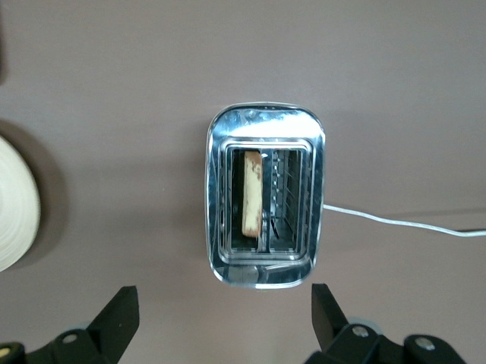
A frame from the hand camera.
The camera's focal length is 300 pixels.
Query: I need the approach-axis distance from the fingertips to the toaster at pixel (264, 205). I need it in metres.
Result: Approx. 0.228 m.
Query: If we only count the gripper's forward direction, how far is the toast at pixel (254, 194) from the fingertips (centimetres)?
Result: Approx. 20.3 cm.
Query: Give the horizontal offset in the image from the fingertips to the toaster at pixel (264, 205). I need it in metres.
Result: 0.039 m to the right.
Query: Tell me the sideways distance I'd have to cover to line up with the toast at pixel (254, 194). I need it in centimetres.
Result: 2.4 cm to the right.
